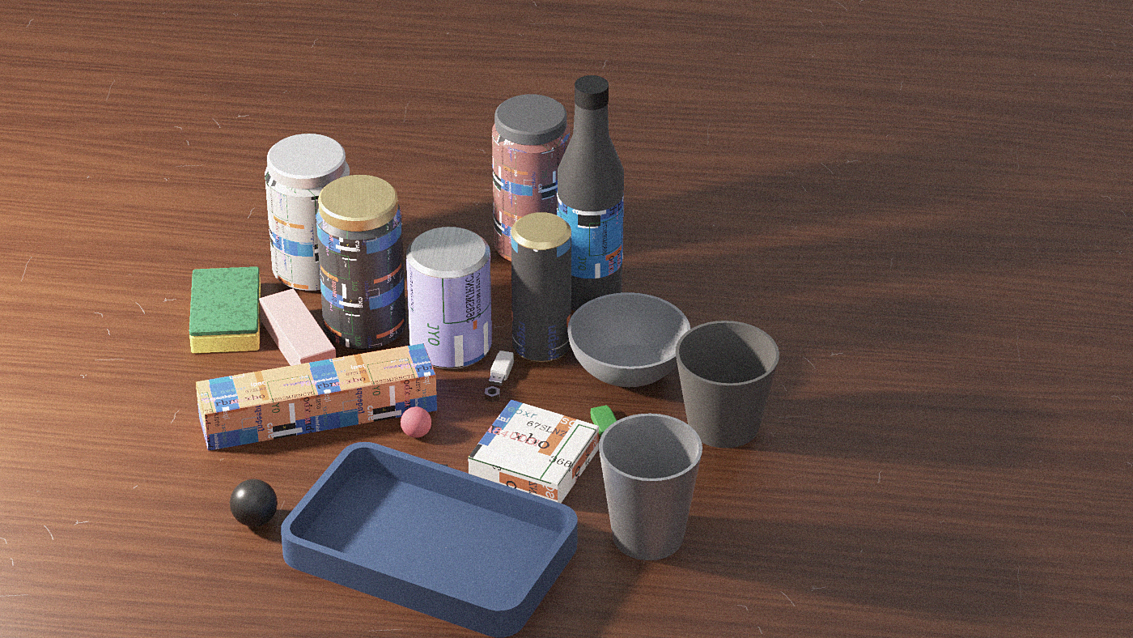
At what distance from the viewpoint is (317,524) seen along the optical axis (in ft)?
7.504

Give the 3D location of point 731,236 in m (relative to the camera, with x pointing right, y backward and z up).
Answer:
(0.158, -2.616, 0.079)

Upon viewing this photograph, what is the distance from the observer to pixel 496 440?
7.658ft

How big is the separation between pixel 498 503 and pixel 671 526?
0.507 ft

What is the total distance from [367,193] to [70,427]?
33.1cm

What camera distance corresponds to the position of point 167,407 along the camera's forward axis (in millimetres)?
2411

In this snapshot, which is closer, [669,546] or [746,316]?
[669,546]

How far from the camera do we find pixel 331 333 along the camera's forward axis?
247.3 cm

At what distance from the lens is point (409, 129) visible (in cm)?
275.8

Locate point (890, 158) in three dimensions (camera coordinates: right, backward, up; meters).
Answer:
(0.322, -2.719, 0.160)

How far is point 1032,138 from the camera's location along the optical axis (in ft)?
9.013

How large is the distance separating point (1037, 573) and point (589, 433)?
1.296ft

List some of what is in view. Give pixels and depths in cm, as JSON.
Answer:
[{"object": "block", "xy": [294, 329], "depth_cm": 245.4}, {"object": "bottle", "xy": [592, 196], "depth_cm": 243.9}]

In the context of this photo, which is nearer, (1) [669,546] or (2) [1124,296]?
(1) [669,546]

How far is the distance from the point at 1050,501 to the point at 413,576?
543 mm

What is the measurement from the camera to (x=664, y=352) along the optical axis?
8.069ft

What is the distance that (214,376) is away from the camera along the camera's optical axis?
2.446 metres

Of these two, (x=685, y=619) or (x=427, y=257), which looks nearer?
(x=685, y=619)
